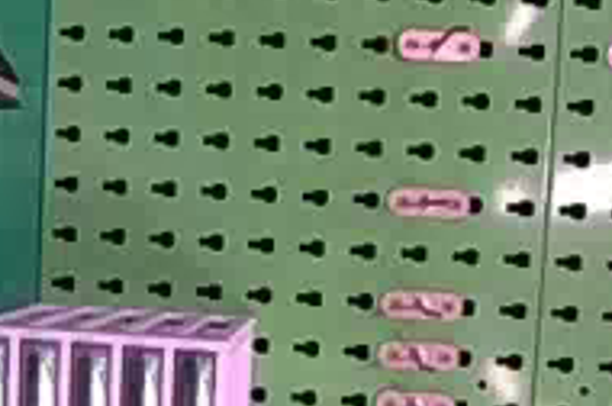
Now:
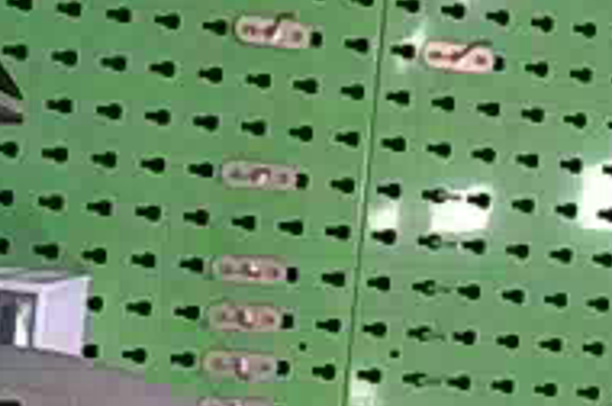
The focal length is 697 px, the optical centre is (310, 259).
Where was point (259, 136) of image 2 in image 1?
[427, 160]
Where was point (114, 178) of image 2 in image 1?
[275, 214]
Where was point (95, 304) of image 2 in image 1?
[261, 346]
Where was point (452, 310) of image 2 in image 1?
out of view
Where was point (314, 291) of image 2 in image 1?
[493, 325]
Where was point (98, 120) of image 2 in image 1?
[256, 154]
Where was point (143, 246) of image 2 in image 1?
[308, 284]
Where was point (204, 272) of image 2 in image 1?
[373, 309]
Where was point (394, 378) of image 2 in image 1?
out of view
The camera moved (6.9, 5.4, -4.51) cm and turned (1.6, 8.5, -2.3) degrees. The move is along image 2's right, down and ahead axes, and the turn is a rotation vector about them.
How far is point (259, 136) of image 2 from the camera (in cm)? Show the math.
In image 1: (427, 160)
Lens distortion: small
Without the rotation = (427, 160) rotated by (-1.6, -8.5, 2.3) degrees = (326, 184)
Parallax in x = 326 - 259 = 67 px
Pixels from centre = 326 - 310 = 16 px
Depth = (focal length * move right - pixels from centre * move ahead) / parallax = (697 * 6.9 - 16 * (-4.51)) / 67 = (4809.3 - (-72.16)) / 67 = 4881.46 / 67 = 72.9 cm
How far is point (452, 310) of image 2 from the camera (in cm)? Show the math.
In image 1: out of view, so can't triangulate
Estimated depth: about 75.3 cm
